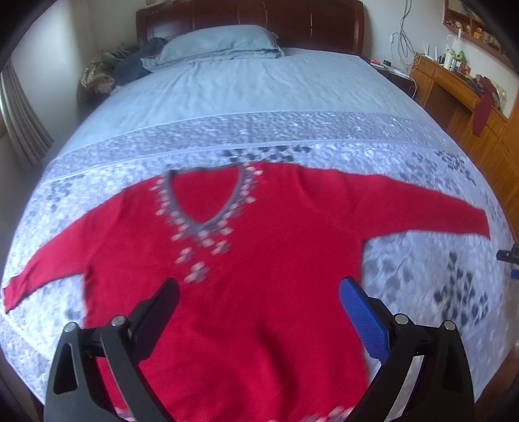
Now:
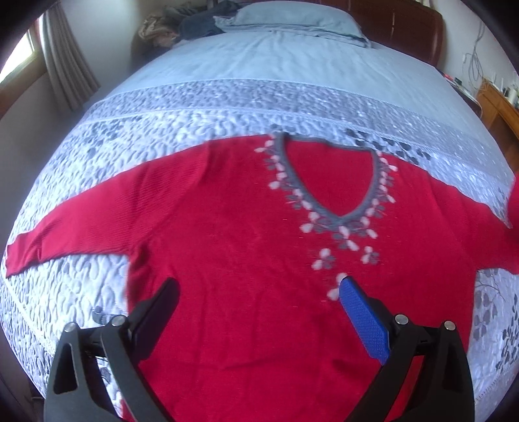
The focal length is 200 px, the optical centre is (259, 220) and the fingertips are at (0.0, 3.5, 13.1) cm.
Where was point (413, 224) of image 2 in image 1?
[269, 215]
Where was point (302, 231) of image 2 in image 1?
[173, 239]
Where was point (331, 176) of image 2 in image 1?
[201, 195]
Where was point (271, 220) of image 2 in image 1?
[156, 235]
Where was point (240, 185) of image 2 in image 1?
[140, 216]
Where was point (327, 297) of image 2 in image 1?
[184, 280]
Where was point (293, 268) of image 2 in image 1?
[165, 264]
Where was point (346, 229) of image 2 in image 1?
[206, 231]
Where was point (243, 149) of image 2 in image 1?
[143, 190]
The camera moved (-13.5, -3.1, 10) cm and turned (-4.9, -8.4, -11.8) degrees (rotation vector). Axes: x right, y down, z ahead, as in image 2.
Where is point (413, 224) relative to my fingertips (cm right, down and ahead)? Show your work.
Same point in image 1: (269, 215)
Lens distortion: too large to triangulate
Estimated depth ≈ 20.0 cm
Right of the camera ≈ 19.8 cm
Down from the camera ≈ 0.5 cm
Offset = (right, down, depth) - fingertips = (19.8, 0.5, 20.0) - (0.0, 3.5, 13.1) = (19.8, -3.0, 6.9) cm
Between the fingers? no
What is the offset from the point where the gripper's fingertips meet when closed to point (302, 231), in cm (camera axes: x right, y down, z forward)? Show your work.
Same point in image 1: (173, 239)
Lens distortion: too large to triangulate
Estimated depth ≈ 20.4 cm
Right of the camera = (x - centre x) × depth / focal length = (302 - 259) × 20.4 / 200 = 4.4 cm
Down from the camera = (y - centre y) × depth / focal length = (231 - 220) × 20.4 / 200 = 1.1 cm
Offset = (right, down, depth) - fingertips = (4.4, 1.1, 20.4) - (0.0, 3.5, 13.1) = (4.4, -2.4, 7.3) cm
Between the fingers? no
